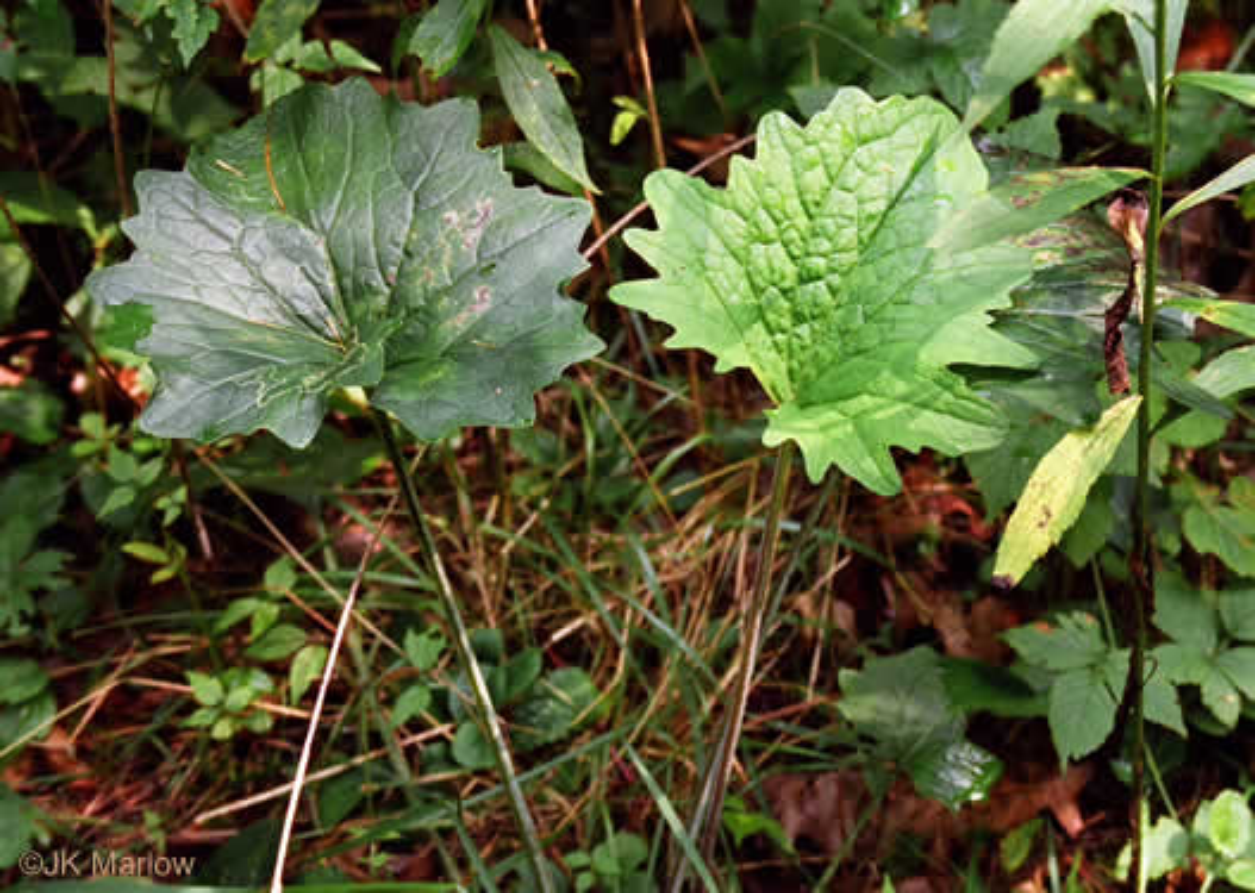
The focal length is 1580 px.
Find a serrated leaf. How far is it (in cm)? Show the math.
Location: (351, 275)
Edge pixels: (89, 279), (579, 270)
Size in pixels = sqrt((579 - 89)^2 + (279 - 270)^2) = 490 px
True size ≈ 18.3 cm
Distance = focal length * true size / size in pixels = 1580 * 18.3 / 490 = 59.0 cm
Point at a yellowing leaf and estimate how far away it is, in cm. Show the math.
Location: (1060, 491)
Edge pixels: (996, 579), (1134, 396)
Size in pixels = sqrt((1134 - 996)^2 + (579 - 396)^2) = 229 px
True size ≈ 7.6 cm
Distance = focal length * true size / size in pixels = 1580 * 7.6 / 229 = 52.4 cm
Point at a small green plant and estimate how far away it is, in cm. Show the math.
Location: (229, 701)
Edge pixels: (184, 720), (272, 689)
Size in pixels = sqrt((272 - 184)^2 + (720 - 689)^2) = 93 px
True size ≈ 4.2 cm
Distance = focal length * true size / size in pixels = 1580 * 4.2 / 93 = 71.4 cm
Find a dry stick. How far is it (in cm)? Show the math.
Location: (322, 775)
Edge pixels: (191, 822), (453, 727)
Size in pixels = sqrt((453 - 191)^2 + (822 - 727)^2) = 279 px
True size ≈ 12.4 cm
Distance = focal length * true size / size in pixels = 1580 * 12.4 / 279 = 70.2 cm
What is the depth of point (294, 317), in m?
0.591
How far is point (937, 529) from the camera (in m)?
0.769
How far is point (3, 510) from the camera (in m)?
0.782
